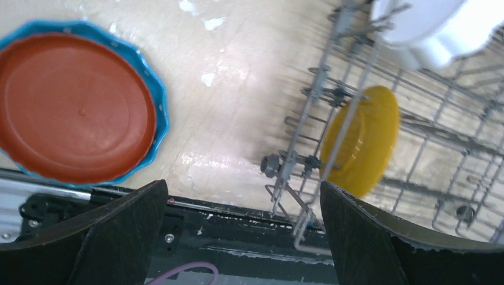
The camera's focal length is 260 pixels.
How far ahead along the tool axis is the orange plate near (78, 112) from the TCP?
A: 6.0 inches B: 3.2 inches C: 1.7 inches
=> A
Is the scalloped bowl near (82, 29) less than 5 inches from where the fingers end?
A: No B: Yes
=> A
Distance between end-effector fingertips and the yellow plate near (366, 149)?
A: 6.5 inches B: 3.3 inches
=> A
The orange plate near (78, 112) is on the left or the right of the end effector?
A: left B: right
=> A
